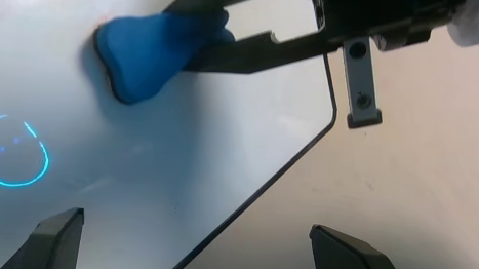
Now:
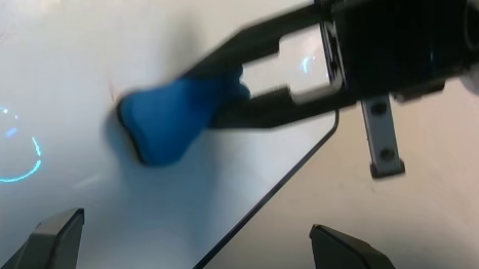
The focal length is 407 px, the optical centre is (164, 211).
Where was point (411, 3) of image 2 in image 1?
out of view
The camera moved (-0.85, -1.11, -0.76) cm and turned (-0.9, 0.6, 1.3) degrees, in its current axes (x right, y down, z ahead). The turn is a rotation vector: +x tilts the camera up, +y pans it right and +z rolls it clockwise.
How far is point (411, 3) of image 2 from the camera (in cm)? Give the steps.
Match in image 1: out of view, so can't triangulate
Estimated depth: about 14.8 cm
